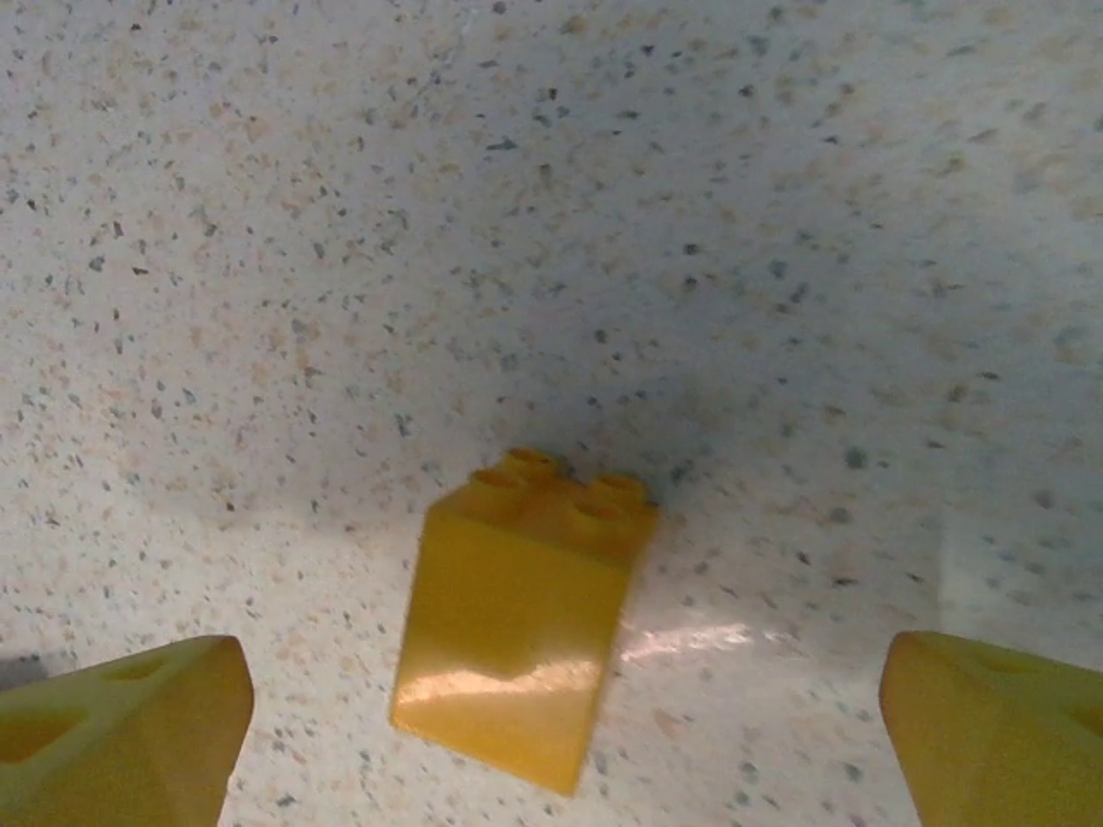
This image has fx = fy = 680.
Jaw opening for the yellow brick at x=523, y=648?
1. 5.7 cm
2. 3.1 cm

2.

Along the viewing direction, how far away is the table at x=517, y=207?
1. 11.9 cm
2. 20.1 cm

1.

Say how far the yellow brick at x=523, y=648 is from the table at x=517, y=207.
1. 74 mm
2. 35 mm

1.

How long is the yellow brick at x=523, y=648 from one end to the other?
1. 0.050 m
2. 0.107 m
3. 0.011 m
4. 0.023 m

1.

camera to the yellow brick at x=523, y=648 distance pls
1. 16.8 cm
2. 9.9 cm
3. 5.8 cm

2.

